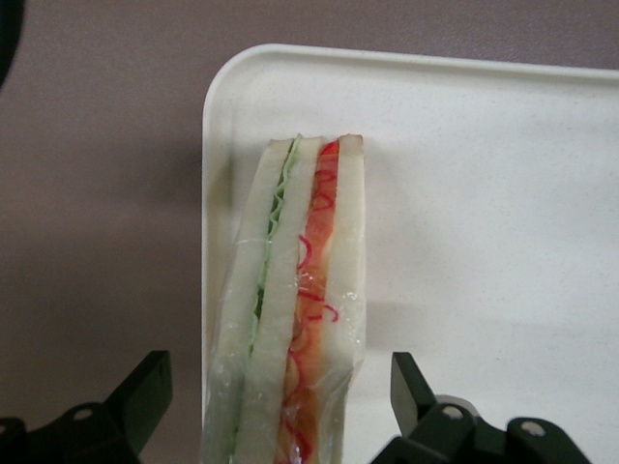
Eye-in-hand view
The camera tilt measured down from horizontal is 72°.
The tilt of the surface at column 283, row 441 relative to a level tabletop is 22°.
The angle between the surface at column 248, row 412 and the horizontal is 21°.
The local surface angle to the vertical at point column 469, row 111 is 89°.
